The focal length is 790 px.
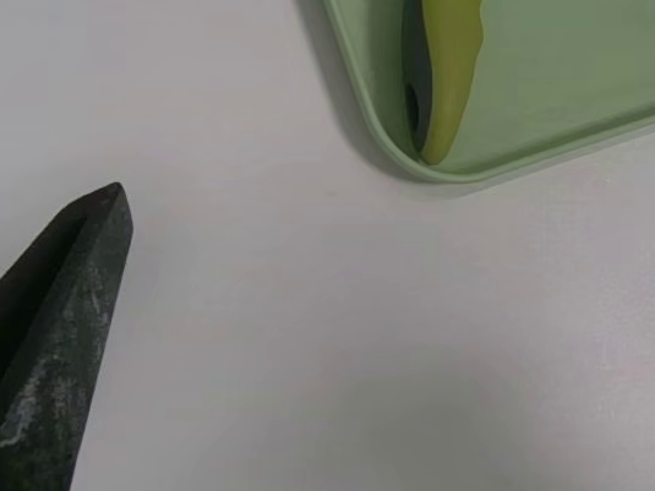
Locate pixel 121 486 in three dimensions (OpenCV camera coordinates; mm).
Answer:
(-67, 79, 261)

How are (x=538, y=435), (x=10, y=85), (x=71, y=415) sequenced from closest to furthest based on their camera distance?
(x=71, y=415) → (x=10, y=85) → (x=538, y=435)

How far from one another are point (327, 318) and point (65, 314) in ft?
0.615

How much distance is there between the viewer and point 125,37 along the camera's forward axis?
10.81 inches

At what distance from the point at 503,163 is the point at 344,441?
0.385ft

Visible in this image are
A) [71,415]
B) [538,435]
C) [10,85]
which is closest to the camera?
[71,415]

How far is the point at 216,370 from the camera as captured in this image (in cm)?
27.0

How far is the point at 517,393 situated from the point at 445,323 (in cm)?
3.8

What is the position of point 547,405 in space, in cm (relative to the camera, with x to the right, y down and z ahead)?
(8.3, 6.0, 29.2)

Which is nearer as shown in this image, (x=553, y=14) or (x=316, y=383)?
(x=316, y=383)

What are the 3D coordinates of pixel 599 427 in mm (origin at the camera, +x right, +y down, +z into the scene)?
(103, 69, 295)

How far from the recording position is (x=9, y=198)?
263 millimetres

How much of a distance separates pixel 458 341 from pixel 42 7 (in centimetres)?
18.6

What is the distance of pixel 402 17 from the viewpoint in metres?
0.291

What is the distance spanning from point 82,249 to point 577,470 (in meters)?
0.240

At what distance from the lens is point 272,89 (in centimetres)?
28.3

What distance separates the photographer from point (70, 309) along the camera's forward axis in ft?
0.317

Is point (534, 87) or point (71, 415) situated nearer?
point (71, 415)

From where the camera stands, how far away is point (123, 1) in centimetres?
27.6

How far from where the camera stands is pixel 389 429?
0.280 m

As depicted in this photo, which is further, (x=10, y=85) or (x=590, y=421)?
(x=590, y=421)

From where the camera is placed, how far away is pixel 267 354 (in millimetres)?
274
